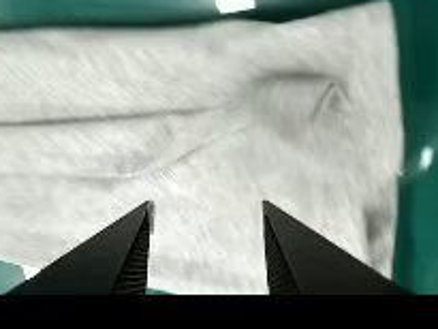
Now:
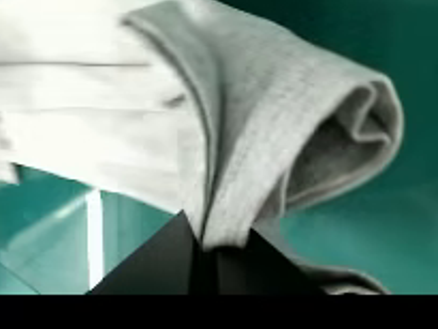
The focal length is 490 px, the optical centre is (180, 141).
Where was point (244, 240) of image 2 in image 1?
on the gripper
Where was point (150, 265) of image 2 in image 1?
on the gripper
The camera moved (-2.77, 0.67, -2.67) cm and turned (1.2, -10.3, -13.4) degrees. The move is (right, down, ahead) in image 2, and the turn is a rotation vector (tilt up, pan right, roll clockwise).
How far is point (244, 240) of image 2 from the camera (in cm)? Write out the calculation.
Same point in image 1: it moves with the camera, so can't triangulate
Depth ≈ 12.9 cm
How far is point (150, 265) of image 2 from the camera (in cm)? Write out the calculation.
Same point in image 1: it moves with the camera, so can't triangulate
Depth ≈ 11.7 cm
